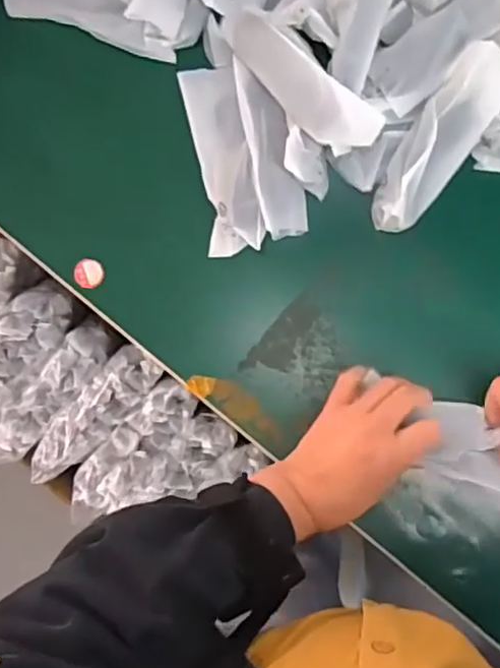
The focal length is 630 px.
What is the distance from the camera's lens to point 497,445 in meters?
0.453

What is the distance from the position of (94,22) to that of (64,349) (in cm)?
43.0

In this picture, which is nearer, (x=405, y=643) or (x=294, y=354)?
(x=405, y=643)

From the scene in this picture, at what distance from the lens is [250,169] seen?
0.514 metres

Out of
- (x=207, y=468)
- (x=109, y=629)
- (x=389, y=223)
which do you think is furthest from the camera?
(x=207, y=468)

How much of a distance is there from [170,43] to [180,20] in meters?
0.018

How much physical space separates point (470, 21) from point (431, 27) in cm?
3.3

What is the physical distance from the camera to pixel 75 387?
33.12 inches

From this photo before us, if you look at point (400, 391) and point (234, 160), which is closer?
point (400, 391)

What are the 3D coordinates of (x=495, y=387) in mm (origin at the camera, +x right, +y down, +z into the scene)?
(181, 40, 451)

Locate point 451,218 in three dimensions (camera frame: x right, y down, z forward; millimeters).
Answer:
(214, -122, 661)

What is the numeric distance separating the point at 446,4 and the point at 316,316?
0.259 m

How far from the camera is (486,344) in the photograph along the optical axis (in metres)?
0.671

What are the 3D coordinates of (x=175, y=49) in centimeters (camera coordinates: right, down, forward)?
(-6.2, -23.8, 55.2)

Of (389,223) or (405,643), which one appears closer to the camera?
(405,643)

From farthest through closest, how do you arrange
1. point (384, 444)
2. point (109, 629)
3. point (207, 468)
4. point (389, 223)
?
point (207, 468) > point (389, 223) > point (384, 444) > point (109, 629)

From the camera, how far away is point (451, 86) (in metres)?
0.476

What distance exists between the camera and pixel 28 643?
1.053ft

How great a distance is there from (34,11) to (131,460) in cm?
51.3

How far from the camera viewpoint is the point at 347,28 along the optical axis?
0.492m

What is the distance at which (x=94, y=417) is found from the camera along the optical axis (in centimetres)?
81.7

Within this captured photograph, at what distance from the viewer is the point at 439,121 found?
0.481 meters

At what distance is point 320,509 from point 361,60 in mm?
340
